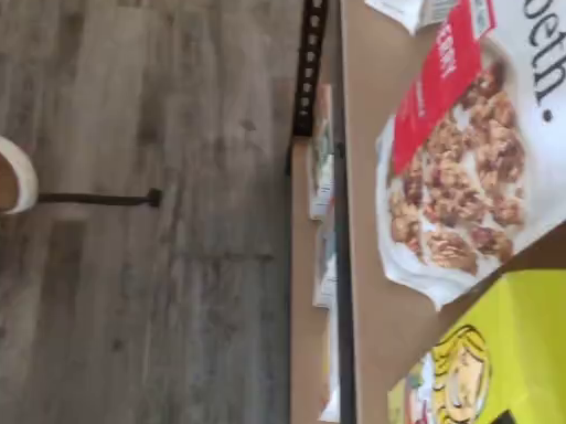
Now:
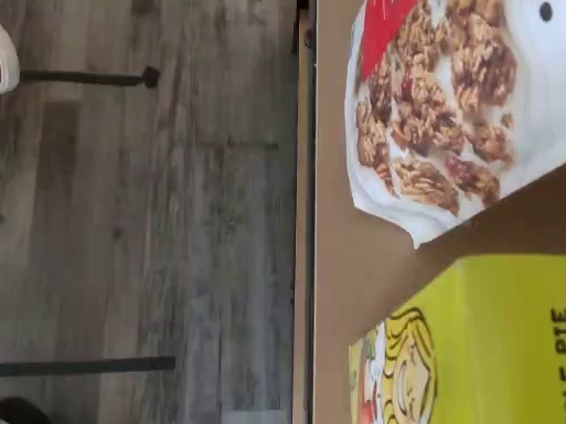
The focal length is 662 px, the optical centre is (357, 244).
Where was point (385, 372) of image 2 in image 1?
[435, 388]
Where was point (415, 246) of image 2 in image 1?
[437, 309]
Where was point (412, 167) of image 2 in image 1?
[440, 237]
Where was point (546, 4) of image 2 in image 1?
[548, 111]
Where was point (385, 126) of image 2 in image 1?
[417, 207]
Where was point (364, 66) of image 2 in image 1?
[396, 165]
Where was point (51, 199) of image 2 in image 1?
[54, 311]
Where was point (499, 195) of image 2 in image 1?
[512, 253]
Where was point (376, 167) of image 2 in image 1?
[408, 241]
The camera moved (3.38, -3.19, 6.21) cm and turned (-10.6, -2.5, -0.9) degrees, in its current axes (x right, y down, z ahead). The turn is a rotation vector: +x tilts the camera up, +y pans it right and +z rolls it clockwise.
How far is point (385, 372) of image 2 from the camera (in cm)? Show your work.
Same point in image 1: (435, 388)
Lens distortion: small
Corrected for the turn = (435, 388) rotated by (10.6, 2.5, 0.9) degrees = (461, 265)
Parallax in y = 265 − 372 = -107 px
Pixels from centre = 265 − 244 = 21 px
Depth = (focal length × move down − pixels from centre × move ahead) ÷ parallax = (662 × (-3.19) − 21 × 6.21) ÷ (-107) = (-2111.78 − 130.41) ÷ (-107) = -2242.19 ÷ (-107) = 21.0 cm
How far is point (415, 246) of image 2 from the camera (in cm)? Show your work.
Same point in image 1: (437, 309)
Lens distortion: small
Corrected for the turn = (437, 309) rotated by (10.6, 2.5, 0.9) degrees = (466, 188)
Parallax in y = 188 − 246 = -58 px
Pixels from centre = 188 − 244 = -56 px
Depth = (focal length × move down − pixels from centre × move ahead) ÷ parallax = (662 × (-3.19) − (-56) × 6.21) ÷ (-58) = (-2111.78 − (-347.76)) ÷ (-58) = -1764.02 ÷ (-58) = 30.4 cm
